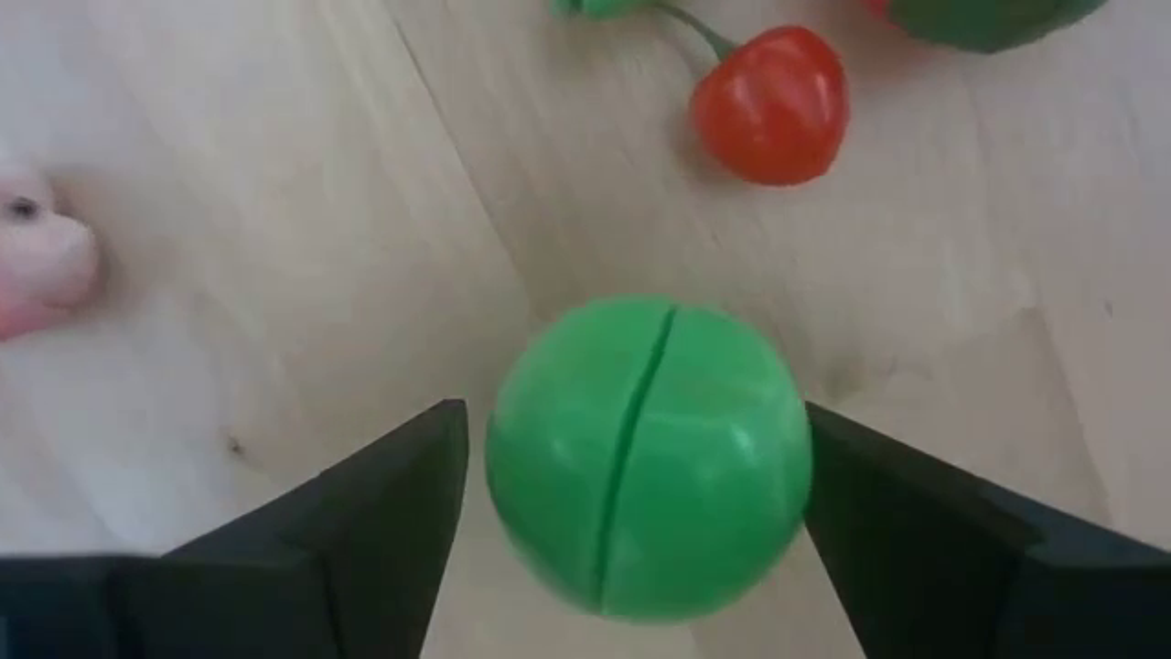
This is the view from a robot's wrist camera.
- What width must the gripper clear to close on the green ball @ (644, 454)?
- 4.8 centimeters
